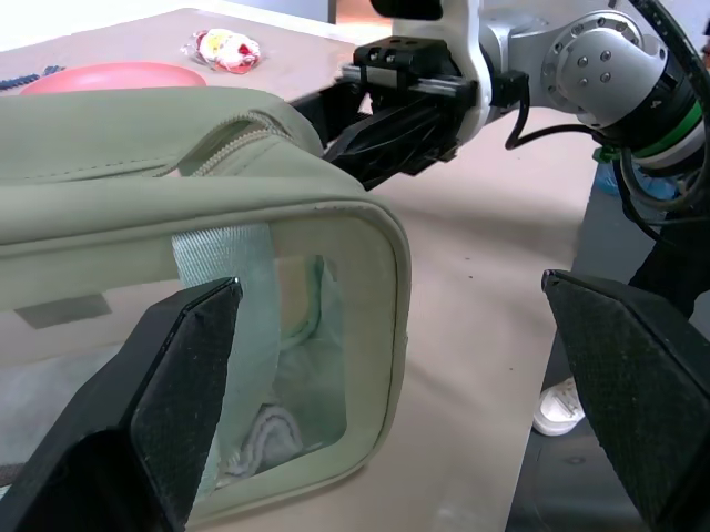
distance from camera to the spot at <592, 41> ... 23.7 cm.
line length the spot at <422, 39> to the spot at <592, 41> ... 10.1 cm.
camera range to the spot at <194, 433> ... 7.3 cm.
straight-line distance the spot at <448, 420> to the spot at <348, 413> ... 7.3 cm.
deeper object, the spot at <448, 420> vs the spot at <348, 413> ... The spot at <448, 420>.
